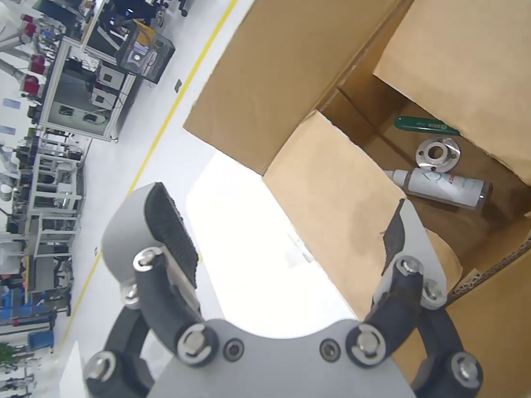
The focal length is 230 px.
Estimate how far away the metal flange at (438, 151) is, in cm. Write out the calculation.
Physical size ≈ 5.4 cm
Edges: (434, 171), (442, 136)
Size in the image = √((442 - 434)² + (171 - 136)²) = 36 px
Depth = focal length × physical size / size in the image = 230 × 5.4 / 36 = 34.5 cm
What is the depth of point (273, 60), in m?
0.26
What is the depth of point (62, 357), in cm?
355.7
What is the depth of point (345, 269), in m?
0.23
